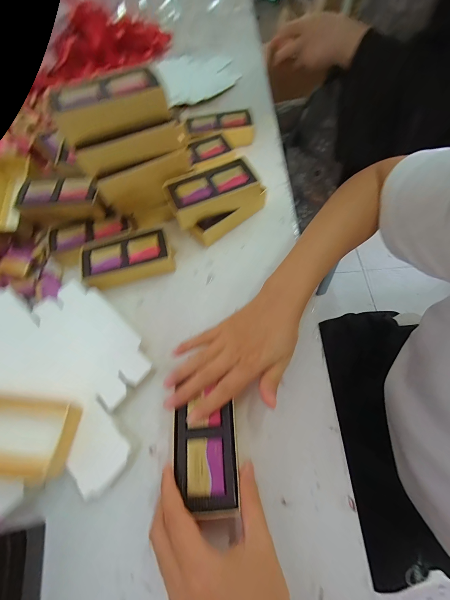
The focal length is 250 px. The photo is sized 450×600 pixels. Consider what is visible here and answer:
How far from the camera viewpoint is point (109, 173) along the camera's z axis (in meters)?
0.291

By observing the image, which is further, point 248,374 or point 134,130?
point 134,130

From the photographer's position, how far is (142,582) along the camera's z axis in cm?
20.5

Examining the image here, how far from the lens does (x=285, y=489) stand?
22.4cm

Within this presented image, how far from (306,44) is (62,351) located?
681 millimetres

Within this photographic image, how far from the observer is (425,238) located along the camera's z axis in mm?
236

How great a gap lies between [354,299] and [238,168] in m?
0.928

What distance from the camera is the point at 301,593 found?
7.52 inches

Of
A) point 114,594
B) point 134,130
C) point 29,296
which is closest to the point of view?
point 114,594

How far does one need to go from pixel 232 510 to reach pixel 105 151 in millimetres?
365

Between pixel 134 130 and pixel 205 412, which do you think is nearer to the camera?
pixel 205 412

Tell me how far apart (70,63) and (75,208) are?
464 mm

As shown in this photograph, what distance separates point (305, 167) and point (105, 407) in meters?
0.650

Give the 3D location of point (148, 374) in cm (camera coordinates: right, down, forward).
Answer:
(-8.1, 7.8, 26.0)

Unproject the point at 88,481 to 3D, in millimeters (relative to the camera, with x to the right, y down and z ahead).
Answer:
(-123, 163, 222)

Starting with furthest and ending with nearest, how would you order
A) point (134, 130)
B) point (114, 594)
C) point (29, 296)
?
1. point (29, 296)
2. point (134, 130)
3. point (114, 594)

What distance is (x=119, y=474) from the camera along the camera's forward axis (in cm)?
22.9

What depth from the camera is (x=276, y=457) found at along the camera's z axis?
0.775ft

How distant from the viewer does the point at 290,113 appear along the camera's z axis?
24.20 inches

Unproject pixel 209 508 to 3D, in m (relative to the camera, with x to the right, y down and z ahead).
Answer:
(-0.012, 0.167, 0.197)

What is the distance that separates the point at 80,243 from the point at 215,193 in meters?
0.193

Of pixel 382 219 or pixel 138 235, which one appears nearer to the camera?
pixel 382 219

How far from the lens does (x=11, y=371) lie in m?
0.259
